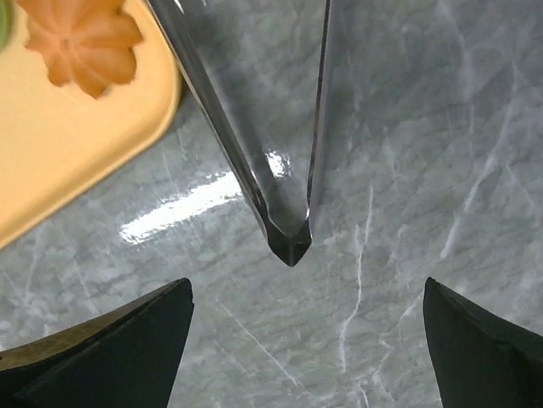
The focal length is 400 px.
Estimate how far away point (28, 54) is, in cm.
15.8
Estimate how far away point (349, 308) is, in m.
0.234
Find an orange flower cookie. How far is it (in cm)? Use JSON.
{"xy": [87, 41], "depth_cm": 14.7}
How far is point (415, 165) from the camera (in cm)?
18.6
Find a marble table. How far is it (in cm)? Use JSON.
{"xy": [498, 148], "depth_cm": 18.1}
